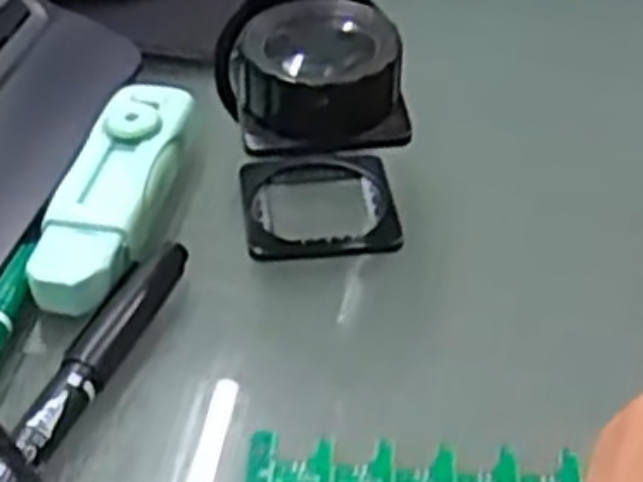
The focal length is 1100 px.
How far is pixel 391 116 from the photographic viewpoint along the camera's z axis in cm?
27.0

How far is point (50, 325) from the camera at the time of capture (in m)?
0.27

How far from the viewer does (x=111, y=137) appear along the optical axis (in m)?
0.30

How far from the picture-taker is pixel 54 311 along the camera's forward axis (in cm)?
26.4

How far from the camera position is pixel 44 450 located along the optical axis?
0.739 ft
